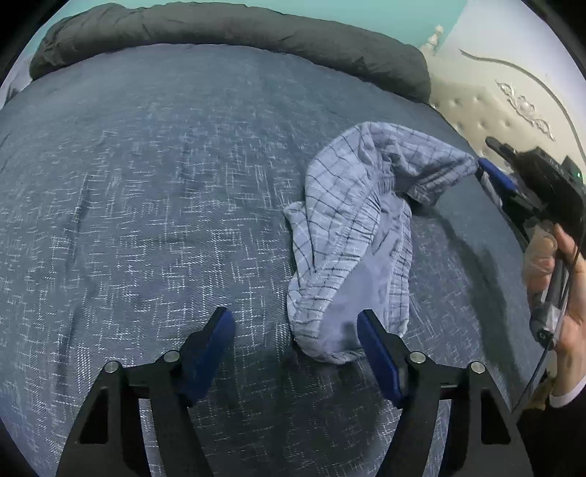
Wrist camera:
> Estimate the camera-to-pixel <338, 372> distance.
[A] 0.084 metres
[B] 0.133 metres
B
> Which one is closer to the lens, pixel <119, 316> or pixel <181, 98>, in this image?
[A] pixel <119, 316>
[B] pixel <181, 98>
A
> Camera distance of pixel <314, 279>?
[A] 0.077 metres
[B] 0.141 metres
B
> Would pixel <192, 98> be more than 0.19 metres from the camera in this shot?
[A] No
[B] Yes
B
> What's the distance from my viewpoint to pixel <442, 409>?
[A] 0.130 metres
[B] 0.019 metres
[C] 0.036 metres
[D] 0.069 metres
A
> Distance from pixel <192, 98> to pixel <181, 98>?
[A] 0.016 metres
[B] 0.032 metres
A
